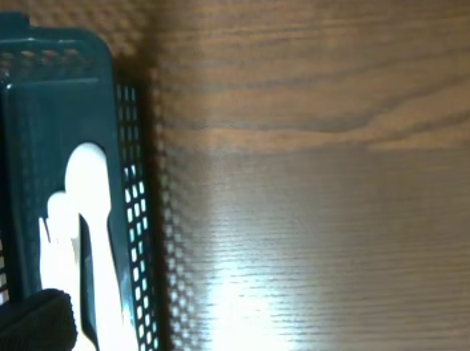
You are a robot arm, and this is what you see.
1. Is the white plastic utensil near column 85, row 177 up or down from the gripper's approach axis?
Down.
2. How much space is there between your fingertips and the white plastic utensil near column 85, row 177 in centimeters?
About 24 cm.
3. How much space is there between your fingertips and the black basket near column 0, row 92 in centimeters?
About 29 cm.
